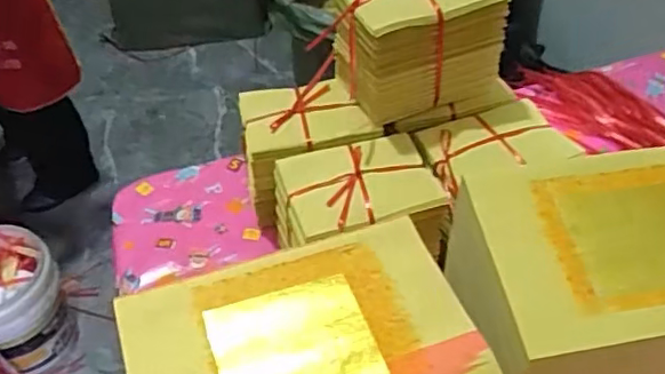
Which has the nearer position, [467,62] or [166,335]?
[166,335]

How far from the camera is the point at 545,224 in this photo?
493 mm

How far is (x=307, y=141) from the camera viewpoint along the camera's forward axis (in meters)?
0.756

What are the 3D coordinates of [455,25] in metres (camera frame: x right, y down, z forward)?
(0.131, -0.172, 0.707)

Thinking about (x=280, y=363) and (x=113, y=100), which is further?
(x=113, y=100)

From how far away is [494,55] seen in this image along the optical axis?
0.746 meters

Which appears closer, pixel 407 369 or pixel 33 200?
pixel 407 369

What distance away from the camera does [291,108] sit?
79.0 cm

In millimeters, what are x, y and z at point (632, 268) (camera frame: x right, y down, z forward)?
(215, 58, 468)

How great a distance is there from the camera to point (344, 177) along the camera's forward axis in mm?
699

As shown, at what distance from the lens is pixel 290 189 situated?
701 mm

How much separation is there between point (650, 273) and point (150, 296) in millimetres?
359

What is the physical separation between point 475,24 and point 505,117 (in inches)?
4.67

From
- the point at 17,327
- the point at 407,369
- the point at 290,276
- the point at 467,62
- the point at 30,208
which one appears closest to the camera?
the point at 407,369

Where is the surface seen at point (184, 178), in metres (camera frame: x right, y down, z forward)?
(-0.200, -0.010, 0.902)

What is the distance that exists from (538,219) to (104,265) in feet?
4.879

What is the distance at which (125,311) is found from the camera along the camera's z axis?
0.468m

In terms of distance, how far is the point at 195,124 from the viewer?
6.991 feet

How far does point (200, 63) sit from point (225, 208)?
1.550 m

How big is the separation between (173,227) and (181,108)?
1.374 m

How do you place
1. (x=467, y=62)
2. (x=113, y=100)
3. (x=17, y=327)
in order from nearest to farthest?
(x=467, y=62)
(x=17, y=327)
(x=113, y=100)

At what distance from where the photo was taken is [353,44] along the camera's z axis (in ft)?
2.374

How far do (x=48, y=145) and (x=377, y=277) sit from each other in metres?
1.770
